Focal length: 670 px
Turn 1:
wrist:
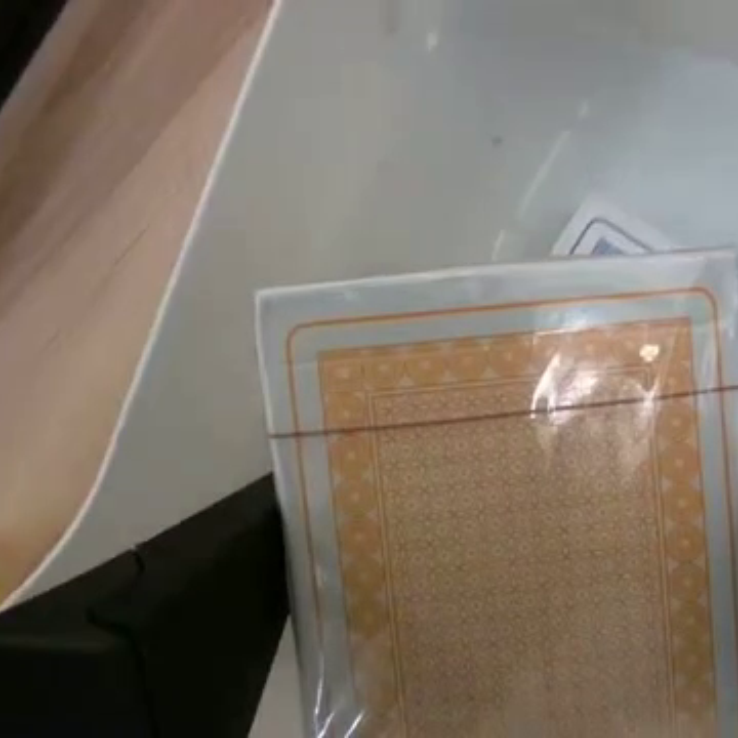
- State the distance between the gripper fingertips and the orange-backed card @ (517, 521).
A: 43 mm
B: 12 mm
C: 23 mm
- C
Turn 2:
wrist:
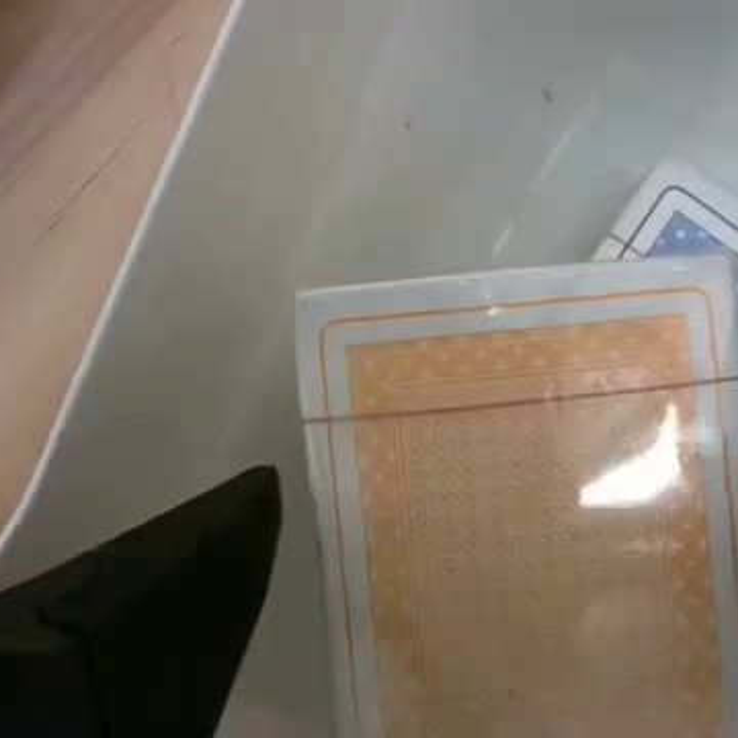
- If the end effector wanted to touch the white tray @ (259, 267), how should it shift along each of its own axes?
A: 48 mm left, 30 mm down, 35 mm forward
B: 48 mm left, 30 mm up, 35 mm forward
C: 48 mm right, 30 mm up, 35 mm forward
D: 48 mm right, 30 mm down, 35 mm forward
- B
